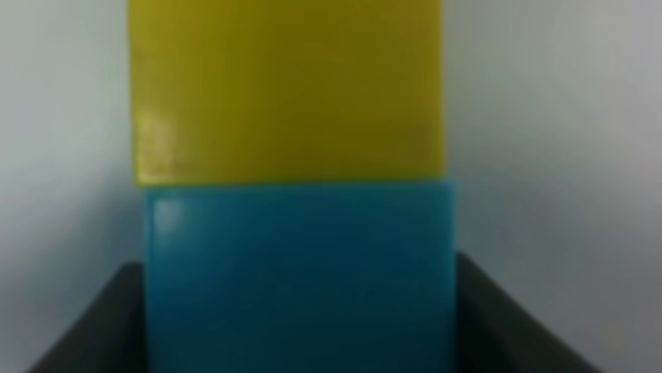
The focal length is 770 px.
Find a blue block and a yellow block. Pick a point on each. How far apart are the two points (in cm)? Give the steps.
Blue block: at (296, 268), depth ~ 11.1 cm
Yellow block: at (286, 27), depth ~ 11.2 cm
Gap across the image ~ 3.5 cm
Depth gap = 11.2 - 11.1 = 0.1 cm
Total distance = sqrt(gap across the image**2 + depth gap**2) = sqrt(3.5**2 + 0.1**2) = 3.5 cm
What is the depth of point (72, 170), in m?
0.14
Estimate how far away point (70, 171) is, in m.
0.14
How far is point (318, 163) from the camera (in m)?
0.11
